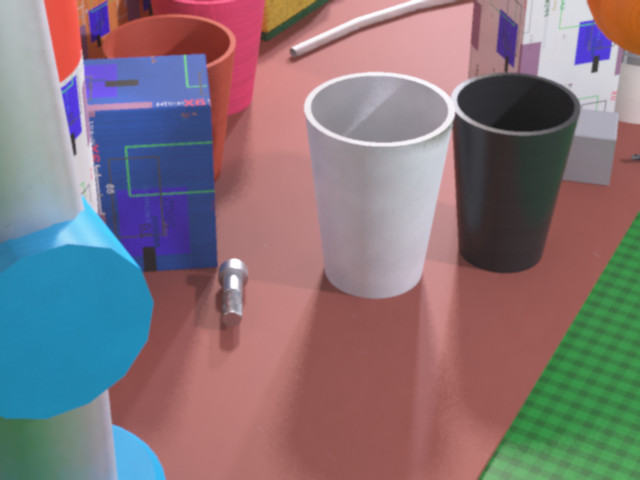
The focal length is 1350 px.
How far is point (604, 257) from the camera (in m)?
0.730
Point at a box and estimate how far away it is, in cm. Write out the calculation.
Location: (154, 158)
Edges: (145, 57), (158, 270)
Size in pixels = sqrt((158 - 145)**2 + (270 - 57)**2) = 213 px
Physical size ~ 11.2 cm
Depth = focal length * physical size / size in pixels = 1350 * 11.2 / 213 = 71.0 cm
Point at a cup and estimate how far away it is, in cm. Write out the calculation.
Location: (509, 165)
Edges: (516, 73), (516, 272)
Size in pixels = 272 - 73 = 199 px
Physical size ~ 10.5 cm
Depth = focal length * physical size / size in pixels = 1350 * 10.5 / 199 = 71.2 cm
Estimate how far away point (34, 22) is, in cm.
40.8
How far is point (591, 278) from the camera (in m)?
0.714
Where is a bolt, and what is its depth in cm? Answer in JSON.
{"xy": [232, 290], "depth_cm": 68.3}
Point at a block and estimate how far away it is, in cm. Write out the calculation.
Location: (592, 148)
Edges: (586, 182), (597, 111)
Size in pixels = sqrt((597 - 586)**2 + (182 - 111)**2) = 72 px
Physical size ~ 4.3 cm
Depth = focal length * physical size / size in pixels = 1350 * 4.3 / 72 = 80.6 cm
